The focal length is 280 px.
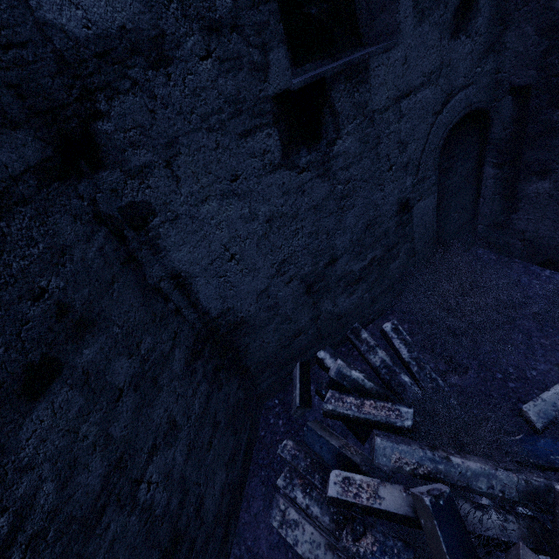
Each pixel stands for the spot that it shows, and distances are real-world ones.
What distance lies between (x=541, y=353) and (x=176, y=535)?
11.6 ft

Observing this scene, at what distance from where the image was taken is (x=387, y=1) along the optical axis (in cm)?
214

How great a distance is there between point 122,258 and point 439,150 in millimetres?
3198

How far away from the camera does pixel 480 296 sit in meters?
3.15

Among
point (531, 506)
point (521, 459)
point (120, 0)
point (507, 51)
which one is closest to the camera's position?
point (120, 0)

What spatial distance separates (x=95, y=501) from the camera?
54.8 inches

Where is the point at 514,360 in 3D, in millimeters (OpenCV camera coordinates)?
(2352, 807, 2793)

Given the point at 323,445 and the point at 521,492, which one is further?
the point at 323,445

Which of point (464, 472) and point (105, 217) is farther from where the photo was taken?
point (464, 472)

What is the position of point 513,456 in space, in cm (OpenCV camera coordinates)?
(177, 134, 212)

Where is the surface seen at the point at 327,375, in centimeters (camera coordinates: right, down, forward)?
(56, 113, 331)

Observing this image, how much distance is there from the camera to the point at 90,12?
4.55ft

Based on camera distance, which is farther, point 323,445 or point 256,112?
point 323,445

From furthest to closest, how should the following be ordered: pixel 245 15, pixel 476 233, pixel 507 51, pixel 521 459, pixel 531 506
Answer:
pixel 476 233 > pixel 507 51 > pixel 521 459 > pixel 531 506 > pixel 245 15

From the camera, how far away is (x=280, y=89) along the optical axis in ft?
6.43

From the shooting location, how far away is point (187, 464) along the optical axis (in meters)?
2.04

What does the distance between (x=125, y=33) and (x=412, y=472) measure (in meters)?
3.28

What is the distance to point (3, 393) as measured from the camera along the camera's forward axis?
1.12 m

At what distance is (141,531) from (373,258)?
2952 mm

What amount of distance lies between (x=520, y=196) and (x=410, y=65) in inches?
83.9

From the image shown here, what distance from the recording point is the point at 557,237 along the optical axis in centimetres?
320

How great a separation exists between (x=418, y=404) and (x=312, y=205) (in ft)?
6.61

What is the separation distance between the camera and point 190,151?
1.85 metres
